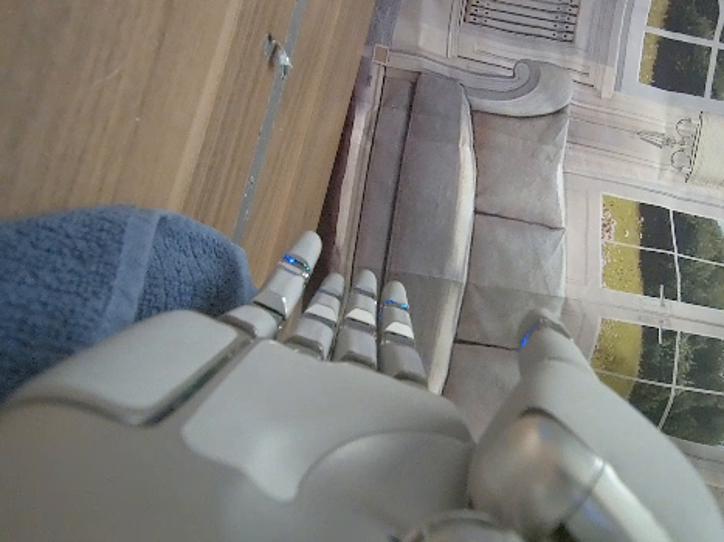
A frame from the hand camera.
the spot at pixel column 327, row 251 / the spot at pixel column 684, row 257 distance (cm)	59.4
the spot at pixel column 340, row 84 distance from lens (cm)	48.9
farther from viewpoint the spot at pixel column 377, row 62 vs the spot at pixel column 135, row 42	spot at pixel column 377, row 62
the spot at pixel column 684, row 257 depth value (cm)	49.9
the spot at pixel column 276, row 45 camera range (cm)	25.8
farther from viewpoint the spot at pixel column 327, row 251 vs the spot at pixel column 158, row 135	spot at pixel column 327, row 251
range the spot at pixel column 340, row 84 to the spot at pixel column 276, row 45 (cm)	25.0
